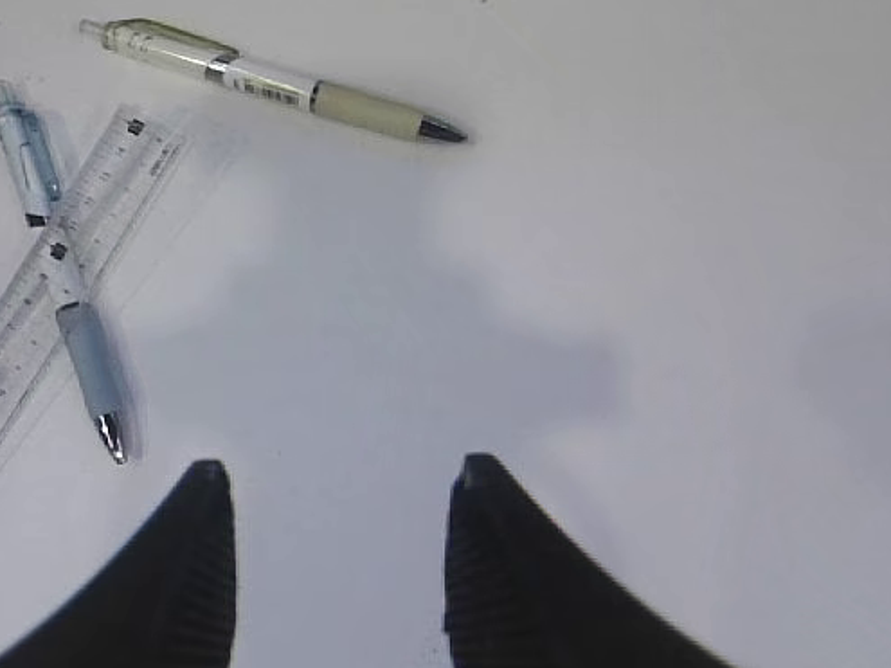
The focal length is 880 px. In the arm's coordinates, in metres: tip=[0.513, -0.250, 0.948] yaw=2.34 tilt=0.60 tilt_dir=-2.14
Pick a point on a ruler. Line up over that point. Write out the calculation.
Ruler: at (35, 326)
Spot straight below the gripper: (402, 455)
Offset right in the image ≈ -0.124 m
Offset up in the image ≈ 0.044 m
Image right, in the arm's axes = (cos(yaw), sin(yaw)) = (cos(2.34), sin(2.34)) = (-0.696, 0.718)
Image up, in the arm's axes = (-sin(yaw), cos(yaw)) = (-0.718, -0.696)
Move = offset right × image right + offset up × image up = -0.124 × (-0.696, 0.718) + 0.044 × (-0.718, -0.696) = (0.055, -0.120) m
Goal = tip + move = (0.513, -0.250) + (0.055, -0.120) = (0.568, -0.370) m
Distance to move = √(0.055² + (-0.120)²) = 0.132 m
Lined up before moving (within 0.02 m)? 0.132 ≥ 0.02, so no
